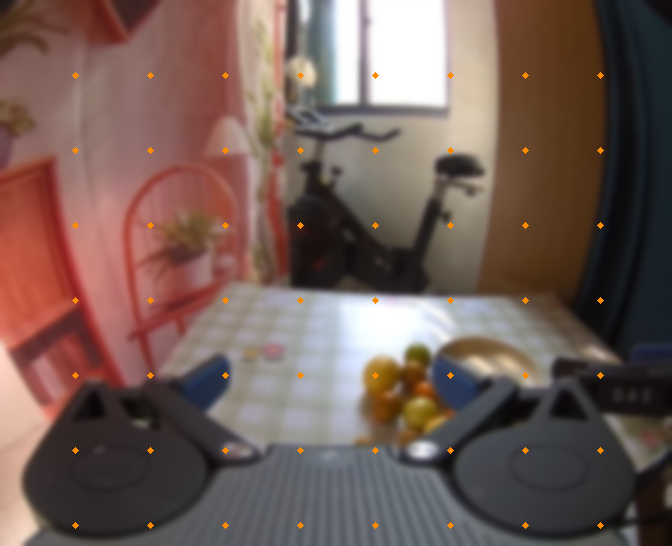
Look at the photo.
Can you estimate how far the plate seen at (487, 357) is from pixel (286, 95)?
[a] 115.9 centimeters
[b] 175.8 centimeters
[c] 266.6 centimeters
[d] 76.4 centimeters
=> b
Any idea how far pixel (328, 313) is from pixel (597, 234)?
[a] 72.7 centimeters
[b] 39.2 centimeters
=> a
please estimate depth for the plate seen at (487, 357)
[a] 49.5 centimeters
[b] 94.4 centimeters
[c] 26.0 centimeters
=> a
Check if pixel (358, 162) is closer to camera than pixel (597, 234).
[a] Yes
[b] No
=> b
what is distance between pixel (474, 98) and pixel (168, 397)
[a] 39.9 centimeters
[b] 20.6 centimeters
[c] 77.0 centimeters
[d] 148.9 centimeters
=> d
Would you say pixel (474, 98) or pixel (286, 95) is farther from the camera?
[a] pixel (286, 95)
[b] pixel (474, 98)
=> a
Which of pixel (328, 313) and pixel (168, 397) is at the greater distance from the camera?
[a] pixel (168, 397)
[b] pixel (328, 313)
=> b
